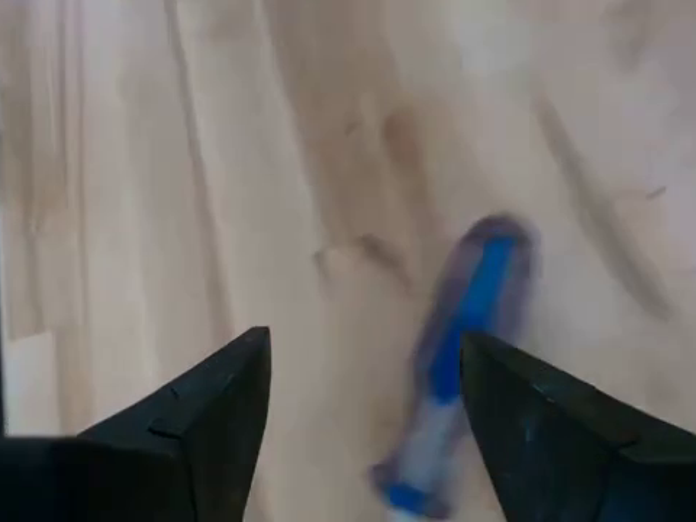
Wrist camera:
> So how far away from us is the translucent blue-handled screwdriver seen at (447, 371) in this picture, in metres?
~0.157 metres
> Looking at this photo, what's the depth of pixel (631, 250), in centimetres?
~17.4 centimetres
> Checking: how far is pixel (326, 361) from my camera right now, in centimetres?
~19.6 centimetres
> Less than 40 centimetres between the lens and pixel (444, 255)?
yep
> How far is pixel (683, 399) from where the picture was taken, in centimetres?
~16.2 centimetres
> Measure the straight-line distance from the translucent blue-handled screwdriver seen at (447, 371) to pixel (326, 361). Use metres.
~0.057 metres
